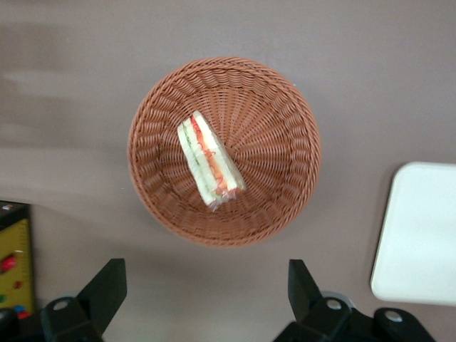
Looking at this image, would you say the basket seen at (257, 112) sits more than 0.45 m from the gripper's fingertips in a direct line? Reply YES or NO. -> NO
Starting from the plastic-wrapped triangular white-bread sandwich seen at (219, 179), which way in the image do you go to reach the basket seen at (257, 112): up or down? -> Up
